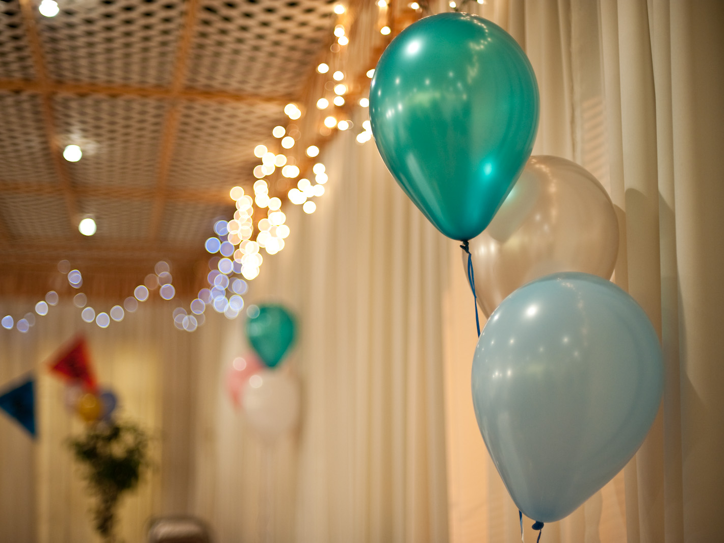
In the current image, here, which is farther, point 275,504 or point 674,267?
point 275,504

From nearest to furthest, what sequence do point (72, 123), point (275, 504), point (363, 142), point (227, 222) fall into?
1. point (363, 142)
2. point (72, 123)
3. point (275, 504)
4. point (227, 222)

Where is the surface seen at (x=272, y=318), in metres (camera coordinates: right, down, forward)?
(-0.61, 0.32, 4.34)

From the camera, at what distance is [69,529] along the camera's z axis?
7.80 m

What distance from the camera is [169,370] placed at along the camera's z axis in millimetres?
8439

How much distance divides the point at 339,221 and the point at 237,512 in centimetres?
389

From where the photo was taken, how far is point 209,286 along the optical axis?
7857 millimetres

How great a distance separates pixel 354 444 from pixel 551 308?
7.28 feet

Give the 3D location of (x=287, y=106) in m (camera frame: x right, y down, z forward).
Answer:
(-0.44, -0.98, 3.81)

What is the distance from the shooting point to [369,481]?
293 centimetres

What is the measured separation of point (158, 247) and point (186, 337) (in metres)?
1.67

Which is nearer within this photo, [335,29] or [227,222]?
[335,29]

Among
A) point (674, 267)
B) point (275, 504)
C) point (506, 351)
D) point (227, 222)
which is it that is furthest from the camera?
point (227, 222)

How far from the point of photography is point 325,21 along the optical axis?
3.20 meters

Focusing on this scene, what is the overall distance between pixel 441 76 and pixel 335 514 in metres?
2.77

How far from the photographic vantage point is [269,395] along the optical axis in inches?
167

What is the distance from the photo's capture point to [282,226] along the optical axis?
4771 mm

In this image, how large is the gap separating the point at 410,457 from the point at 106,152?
3337 millimetres

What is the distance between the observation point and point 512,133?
1257mm

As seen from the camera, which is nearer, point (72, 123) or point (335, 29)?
point (335, 29)

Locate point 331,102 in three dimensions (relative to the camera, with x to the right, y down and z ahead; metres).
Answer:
(-0.16, -0.89, 3.40)

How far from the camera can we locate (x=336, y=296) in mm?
3806

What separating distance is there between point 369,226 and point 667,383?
6.45ft
